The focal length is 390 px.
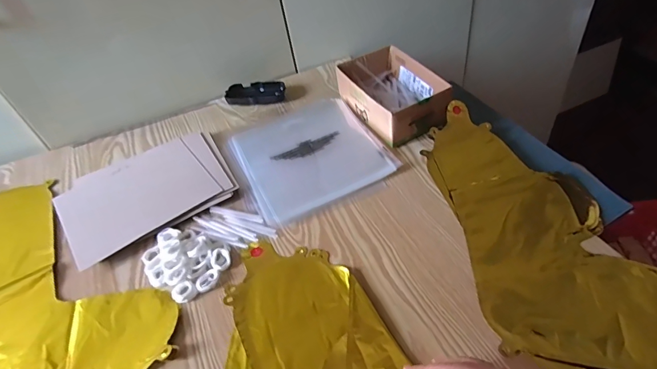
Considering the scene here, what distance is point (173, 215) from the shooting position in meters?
0.60

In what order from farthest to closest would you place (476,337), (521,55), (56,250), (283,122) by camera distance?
(521,55) → (283,122) → (56,250) → (476,337)

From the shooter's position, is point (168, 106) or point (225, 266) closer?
point (225, 266)

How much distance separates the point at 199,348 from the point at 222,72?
0.51 m

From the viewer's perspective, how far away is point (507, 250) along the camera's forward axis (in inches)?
18.55

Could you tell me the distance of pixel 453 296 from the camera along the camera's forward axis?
0.45 meters

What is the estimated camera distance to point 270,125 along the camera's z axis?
0.70 m

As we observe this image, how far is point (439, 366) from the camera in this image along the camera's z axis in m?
0.34

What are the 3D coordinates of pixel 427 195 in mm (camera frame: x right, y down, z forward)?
(145, 16, 554)

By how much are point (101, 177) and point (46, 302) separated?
0.679ft

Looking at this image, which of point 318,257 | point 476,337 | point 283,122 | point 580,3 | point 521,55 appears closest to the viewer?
point 476,337

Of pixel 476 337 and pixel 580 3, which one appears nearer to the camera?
pixel 476 337

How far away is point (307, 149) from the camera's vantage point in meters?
0.64

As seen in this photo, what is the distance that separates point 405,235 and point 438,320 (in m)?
0.12

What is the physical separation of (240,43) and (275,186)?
12.95 inches

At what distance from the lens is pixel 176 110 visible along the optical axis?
77.9 centimetres

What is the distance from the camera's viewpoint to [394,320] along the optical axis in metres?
0.44

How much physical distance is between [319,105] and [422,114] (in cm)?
20.7

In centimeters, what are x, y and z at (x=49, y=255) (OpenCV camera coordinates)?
(-36.7, 9.3, 57.3)

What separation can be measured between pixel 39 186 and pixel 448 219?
2.064ft

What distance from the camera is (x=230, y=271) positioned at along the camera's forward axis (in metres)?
0.51

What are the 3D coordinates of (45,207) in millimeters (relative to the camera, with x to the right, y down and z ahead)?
(-411, 31, 631)
